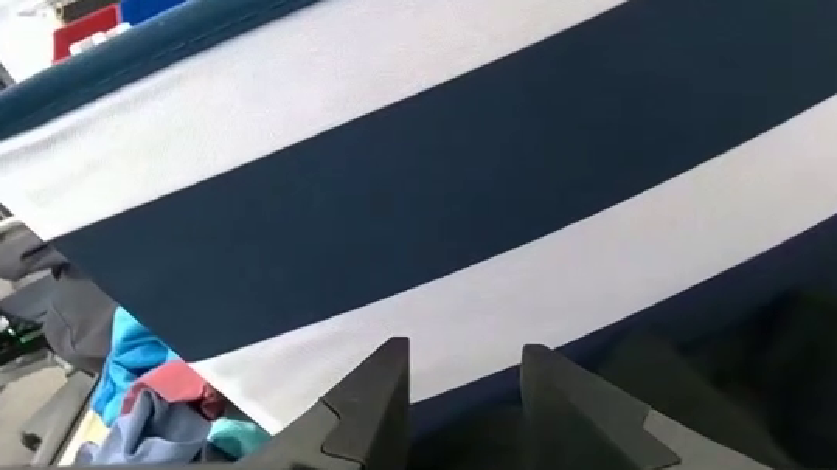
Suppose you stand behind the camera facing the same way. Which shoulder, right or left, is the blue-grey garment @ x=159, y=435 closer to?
Left.
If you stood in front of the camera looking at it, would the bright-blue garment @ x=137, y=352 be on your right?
Yes.
